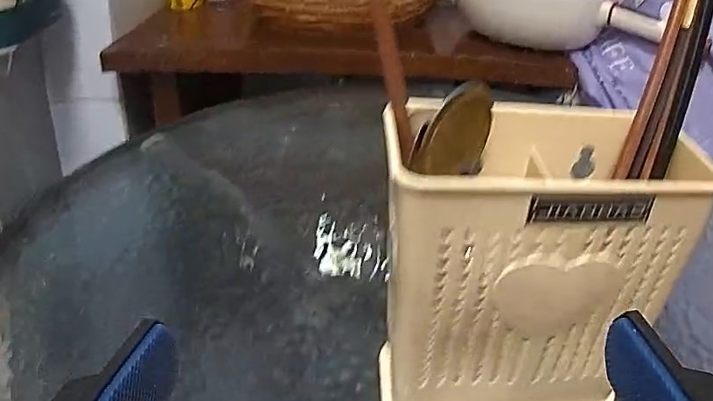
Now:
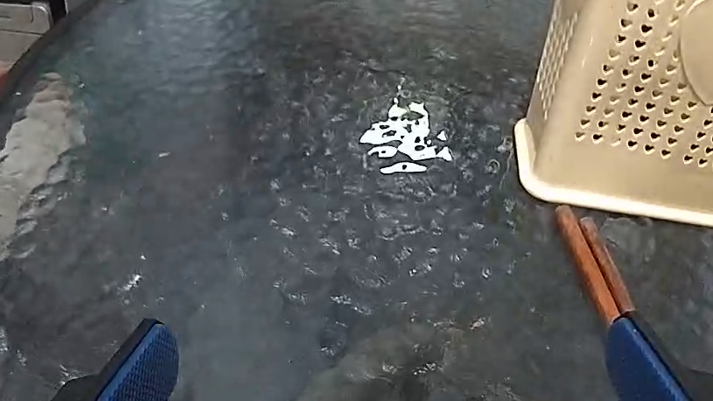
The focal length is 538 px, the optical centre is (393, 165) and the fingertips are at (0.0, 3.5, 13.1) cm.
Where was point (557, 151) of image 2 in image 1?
[406, 395]
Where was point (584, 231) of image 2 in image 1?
out of view
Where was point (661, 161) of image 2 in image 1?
[508, 385]
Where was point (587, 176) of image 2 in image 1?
out of view
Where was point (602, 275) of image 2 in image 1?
out of view
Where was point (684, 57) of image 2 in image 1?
[504, 313]
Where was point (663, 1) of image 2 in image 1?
[468, 279]
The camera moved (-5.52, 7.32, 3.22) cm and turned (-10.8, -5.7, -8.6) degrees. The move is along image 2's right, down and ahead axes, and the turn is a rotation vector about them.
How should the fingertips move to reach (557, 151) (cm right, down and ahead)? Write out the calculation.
In image 1: (406, 395)
Lens distortion: too large to triangulate
Depth by eye ≈ 23.5 cm
Right of the camera ≈ 7.4 cm
Down from the camera ≈ -0.6 cm
Offset = (right, down, depth) - fingertips = (7.4, -0.6, 23.5) - (0.0, 3.5, 13.1) = (7.4, -4.1, 10.4) cm
Between the fingers? no
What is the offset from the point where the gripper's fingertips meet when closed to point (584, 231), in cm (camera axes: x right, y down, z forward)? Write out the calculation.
In image 1: out of view, so can't triangulate
Depth by eye ≈ 23.1 cm
Right of the camera ≈ 8.6 cm
Down from the camera ≈ 3.0 cm
Offset = (right, down, depth) - fingertips = (8.6, 3.0, 23.1) - (0.0, 3.5, 13.1) = (8.6, -0.5, 10.0) cm
Between the fingers? no
